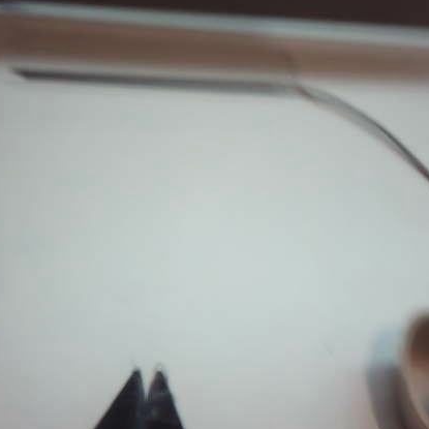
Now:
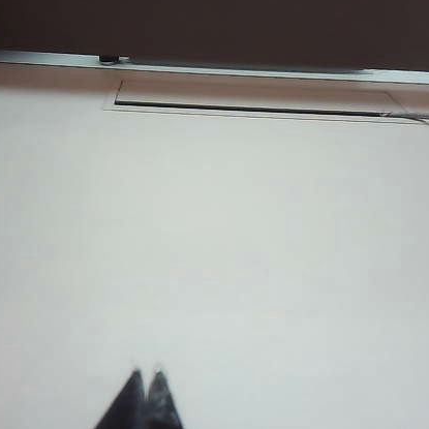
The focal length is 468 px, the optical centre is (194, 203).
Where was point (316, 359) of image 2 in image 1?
[175, 373]
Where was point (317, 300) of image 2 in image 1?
[184, 317]
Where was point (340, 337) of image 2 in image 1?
[195, 351]
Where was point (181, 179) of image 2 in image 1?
[80, 185]
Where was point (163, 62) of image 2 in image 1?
[63, 10]
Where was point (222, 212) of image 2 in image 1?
[115, 225]
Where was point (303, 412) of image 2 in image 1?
hidden
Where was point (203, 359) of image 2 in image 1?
[92, 382]
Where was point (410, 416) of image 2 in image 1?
[232, 414]
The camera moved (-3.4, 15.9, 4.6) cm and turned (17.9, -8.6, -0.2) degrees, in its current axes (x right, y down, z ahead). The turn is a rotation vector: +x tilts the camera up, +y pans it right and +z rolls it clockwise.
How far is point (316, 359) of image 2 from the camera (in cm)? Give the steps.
Match in image 1: (175, 373)
Lens distortion: small
Corrected for the turn = (175, 373) rotated by (-17.9, 8.6, 0.2) degrees = (248, 569)
Parallax in y = 569 - 359 = 210 px
Pixels from centre = 569 - 203 = 366 px
Depth = (focal length · move down - pixels from centre · move ahead) / parallax = (468 · 15.9 - 366 · 4.6) / 210 = (7441.2 - 1683.6) / 210 = 5757.6 / 210 = 27.4 cm
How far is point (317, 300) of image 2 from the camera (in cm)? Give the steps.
Match in image 1: (184, 317)
Lens distortion: small
Corrected for the turn = (184, 317) rotated by (-17.9, 8.6, 0.2) degrees = (258, 493)
Parallax in y = 493 - 300 = 193 px
Pixels from centre = 493 - 203 = 290 px
Depth = (focal length · move down - pixels from centre · move ahead) / parallax = (468 · 15.9 - 290 · 4.6) / 193 = (7441.2 - 1334) / 193 = 6107.2 / 193 = 31.6 cm
